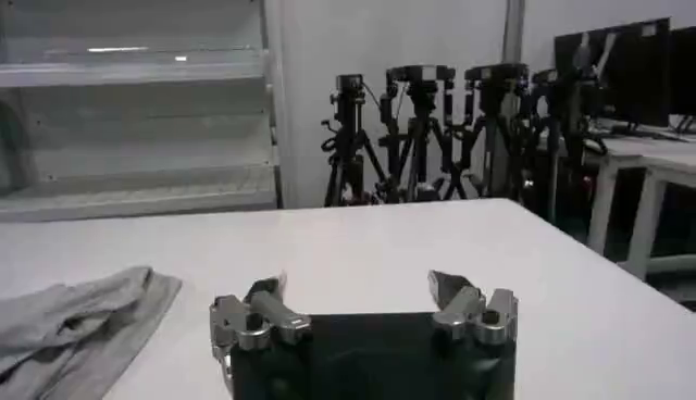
- Tell me which of point (x=349, y=186) and point (x=621, y=242) sits nearer to the lens.
- point (x=349, y=186)
- How much is the distance from point (x=621, y=242) to point (x=349, y=186) in m?
- 1.19 m
- Which is closer to where the photo was taken from, point (x=23, y=142) or point (x=575, y=19)?
- point (x=23, y=142)
- Find the distance between point (x=297, y=294) and point (x=392, y=59). Measure in m.
- 1.41 m
